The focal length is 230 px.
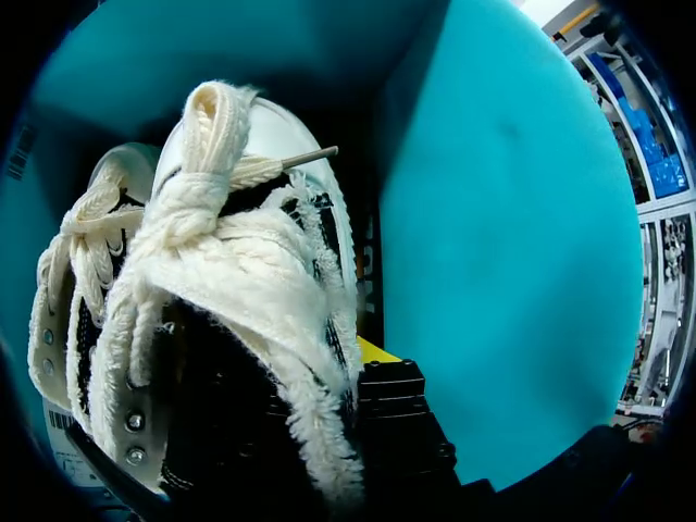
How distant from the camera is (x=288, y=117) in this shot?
9.0cm

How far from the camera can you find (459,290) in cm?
8.6

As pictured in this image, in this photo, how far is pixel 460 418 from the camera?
0.07 metres

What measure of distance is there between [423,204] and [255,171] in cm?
7.9

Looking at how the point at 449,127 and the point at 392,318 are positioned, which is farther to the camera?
the point at 392,318

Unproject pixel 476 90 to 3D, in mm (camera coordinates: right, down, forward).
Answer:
(51, -67, 63)

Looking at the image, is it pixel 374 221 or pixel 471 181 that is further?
pixel 374 221

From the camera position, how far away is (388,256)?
139 mm

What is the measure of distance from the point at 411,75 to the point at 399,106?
0.02 m

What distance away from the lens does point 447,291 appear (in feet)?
0.30

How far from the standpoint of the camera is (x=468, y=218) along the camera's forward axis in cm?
8.1

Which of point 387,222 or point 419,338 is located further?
point 387,222

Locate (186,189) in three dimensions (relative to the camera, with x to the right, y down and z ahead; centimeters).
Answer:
(-4.6, -1.9, 5.1)

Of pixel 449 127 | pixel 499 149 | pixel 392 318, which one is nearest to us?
pixel 499 149

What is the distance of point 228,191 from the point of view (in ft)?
0.20

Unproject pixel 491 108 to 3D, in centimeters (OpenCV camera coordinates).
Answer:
(5.3, -5.6, 5.9)

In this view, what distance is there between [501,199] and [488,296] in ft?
0.11

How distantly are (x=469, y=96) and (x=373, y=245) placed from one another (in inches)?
4.10

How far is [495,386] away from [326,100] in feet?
0.68

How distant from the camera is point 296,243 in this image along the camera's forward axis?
6.2 centimetres

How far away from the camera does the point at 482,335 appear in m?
0.07

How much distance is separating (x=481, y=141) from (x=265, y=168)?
7.9cm

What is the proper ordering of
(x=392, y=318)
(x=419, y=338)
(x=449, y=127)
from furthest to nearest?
(x=392, y=318) → (x=419, y=338) → (x=449, y=127)
